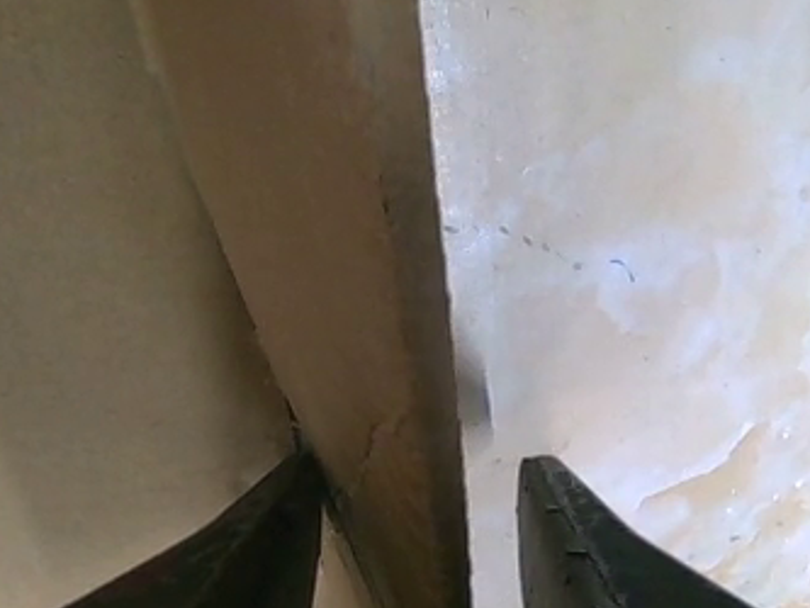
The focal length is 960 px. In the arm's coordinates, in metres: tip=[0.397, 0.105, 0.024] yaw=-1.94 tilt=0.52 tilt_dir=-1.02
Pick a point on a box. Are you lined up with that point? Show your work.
Box: pixel (37, 96)
Going straight down, the gripper lands at: (388, 455)
Offset right in the picture ≈ -0.044 m
Offset up in the picture ≈ 0.061 m
Picture right, in the arm's axes = (cos(yaw), sin(yaw)) = (cos(-1.94), sin(-1.94)) = (-0.361, -0.933)
Picture up, in the arm's axes = (-sin(yaw), cos(yaw)) = (0.933, -0.361)
Move = offset right × picture right + offset up × picture up = -0.044 × (-0.361, -0.933) + 0.061 × (0.933, -0.361) = (0.073, 0.019) m
Target = tip + move = (0.397, 0.105) + (0.073, 0.019) = (0.470, 0.124) m
Distance to move = √(0.073² + 0.019²) = 0.075 m
Lined up (within 0.02 m)? 0.075 ≥ 0.02, so no
